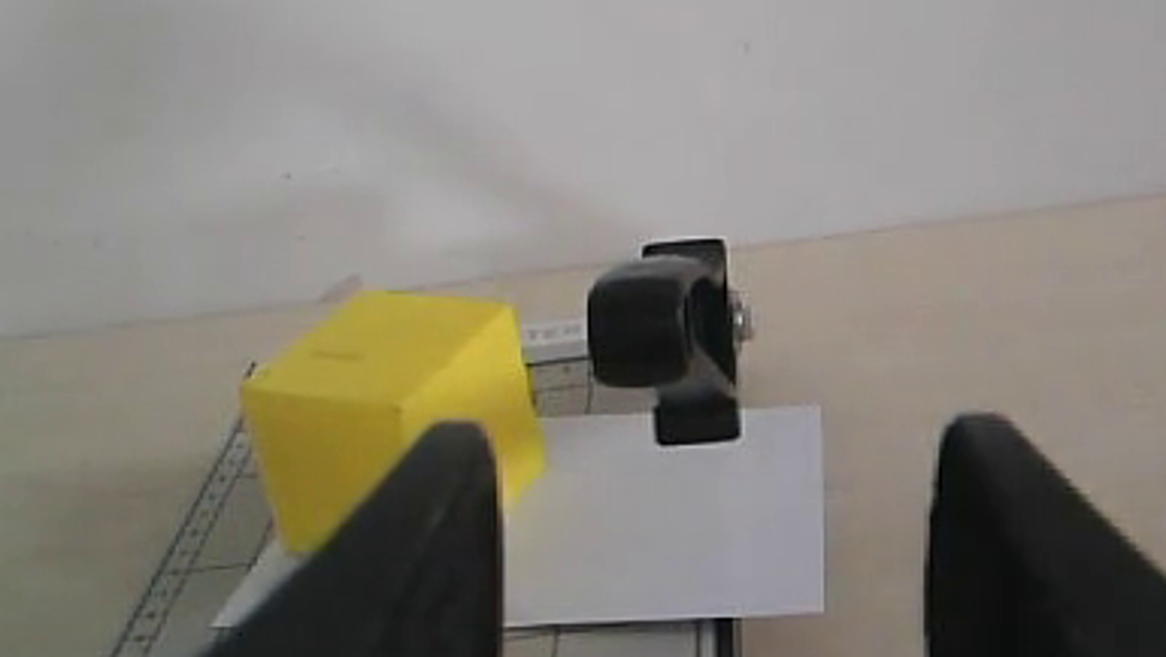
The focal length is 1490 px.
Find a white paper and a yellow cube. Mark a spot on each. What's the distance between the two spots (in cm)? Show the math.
White paper: pixel (637, 528), depth: about 45.9 cm
Yellow cube: pixel (395, 367), depth: about 44.5 cm
Offset in the image plane: about 8.8 cm
Depth offset = 45.9 - 44.5 = 1.4 cm
Total distance = sqrt(offset in the image plane^2 + depth offset^2) = sqrt(8.8^2 + 1.4^2) = 8.9 cm
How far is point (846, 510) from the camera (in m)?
0.516
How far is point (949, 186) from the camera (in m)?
0.700
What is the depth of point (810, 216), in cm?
70.7
